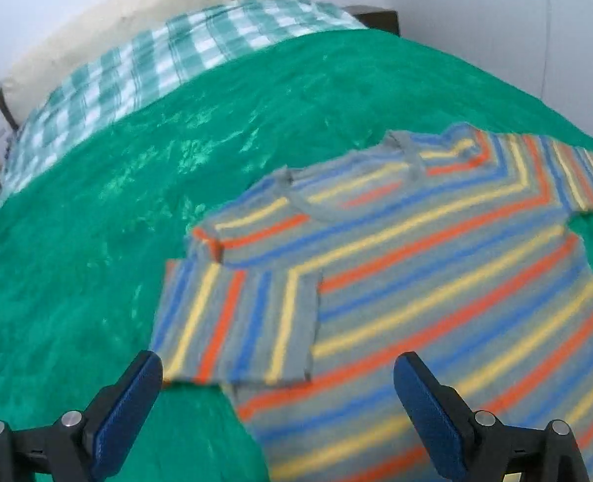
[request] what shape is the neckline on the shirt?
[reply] it's a rounded crew neck.
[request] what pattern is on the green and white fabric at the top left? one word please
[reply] checked
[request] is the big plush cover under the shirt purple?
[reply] no, it's green.
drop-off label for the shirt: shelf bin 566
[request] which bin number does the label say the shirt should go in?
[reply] bin 566
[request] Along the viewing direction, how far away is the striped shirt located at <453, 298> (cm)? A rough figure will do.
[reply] 23
